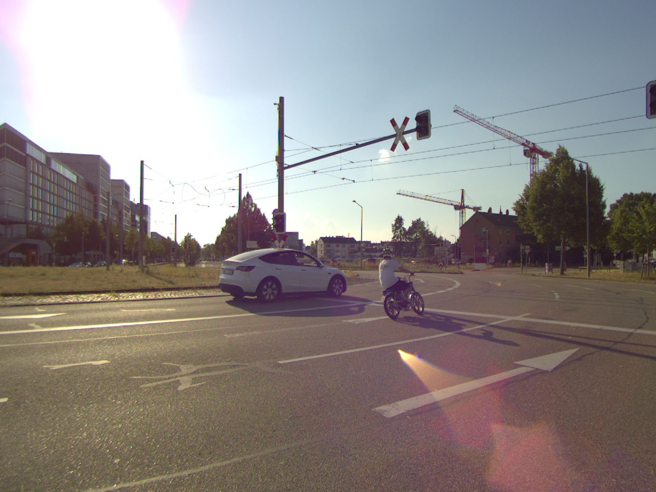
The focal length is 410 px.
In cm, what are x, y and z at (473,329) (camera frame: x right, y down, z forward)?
(284, 158, 822)

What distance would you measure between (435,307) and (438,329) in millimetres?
3351

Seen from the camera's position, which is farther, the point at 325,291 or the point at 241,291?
the point at 325,291

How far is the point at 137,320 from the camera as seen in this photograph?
27.6 ft

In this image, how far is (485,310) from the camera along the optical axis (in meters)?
10.9

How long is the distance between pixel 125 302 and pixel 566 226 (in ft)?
126

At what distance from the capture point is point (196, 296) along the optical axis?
13027mm

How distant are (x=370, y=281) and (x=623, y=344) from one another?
480cm

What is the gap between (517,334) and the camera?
26.0 ft

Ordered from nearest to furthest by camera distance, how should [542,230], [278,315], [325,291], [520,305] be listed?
[278,315] < [520,305] < [325,291] < [542,230]

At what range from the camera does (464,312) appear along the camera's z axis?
10493 millimetres

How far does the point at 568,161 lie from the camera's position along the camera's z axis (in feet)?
132

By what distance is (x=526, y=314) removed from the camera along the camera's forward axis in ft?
34.2

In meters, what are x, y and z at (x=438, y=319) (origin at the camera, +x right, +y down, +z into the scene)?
(2.49, 1.60, 9.43)

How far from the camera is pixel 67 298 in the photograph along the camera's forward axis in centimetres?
1161

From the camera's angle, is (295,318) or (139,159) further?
(139,159)

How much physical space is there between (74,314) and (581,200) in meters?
41.2

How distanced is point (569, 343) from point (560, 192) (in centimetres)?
3744

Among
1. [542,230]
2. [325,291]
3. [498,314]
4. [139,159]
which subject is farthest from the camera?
[542,230]

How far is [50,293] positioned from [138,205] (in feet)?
70.0

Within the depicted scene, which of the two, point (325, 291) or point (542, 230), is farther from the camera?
point (542, 230)

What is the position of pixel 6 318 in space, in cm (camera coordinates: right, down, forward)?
(-672, 146, 837)

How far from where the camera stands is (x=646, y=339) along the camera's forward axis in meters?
7.68
